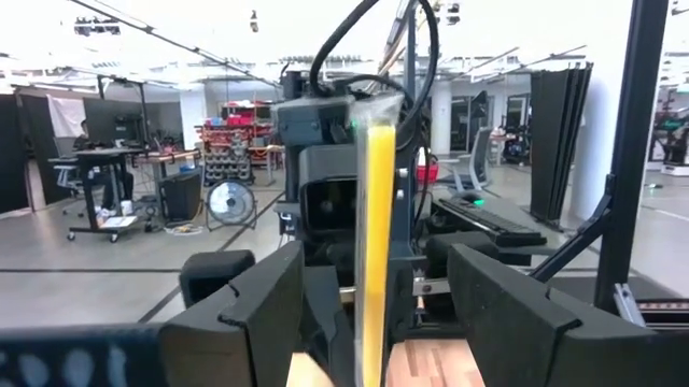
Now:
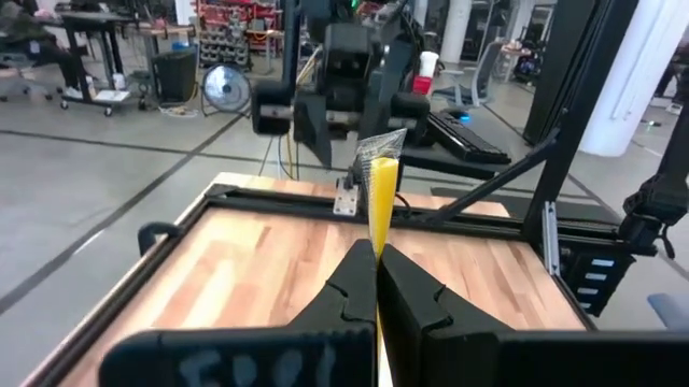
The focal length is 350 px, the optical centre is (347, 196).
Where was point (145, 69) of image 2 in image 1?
[153, 193]
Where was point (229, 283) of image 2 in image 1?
out of view
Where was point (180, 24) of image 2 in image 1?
[186, 149]
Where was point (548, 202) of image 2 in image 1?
[619, 284]
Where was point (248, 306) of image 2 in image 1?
out of view
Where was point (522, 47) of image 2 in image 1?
[506, 133]
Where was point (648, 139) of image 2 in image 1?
[656, 201]
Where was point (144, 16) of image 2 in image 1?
[154, 147]
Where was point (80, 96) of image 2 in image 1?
[87, 226]
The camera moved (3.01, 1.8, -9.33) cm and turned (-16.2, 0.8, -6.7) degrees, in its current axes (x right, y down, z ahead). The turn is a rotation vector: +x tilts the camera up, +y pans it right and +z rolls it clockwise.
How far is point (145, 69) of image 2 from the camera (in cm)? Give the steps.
Match in image 1: (153, 193)
Lens distortion: small
With the camera's turn undone = (153, 193) rotated by (16.2, -0.8, 6.7) degrees = (144, 66)
Parallax in y = 66 - 69 = -3 px, too small to triangulate
Estimated depth: about 401.6 cm
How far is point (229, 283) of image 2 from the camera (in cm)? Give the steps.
Match in image 1: out of view, so can't triangulate
Estimated depth: about 58.2 cm
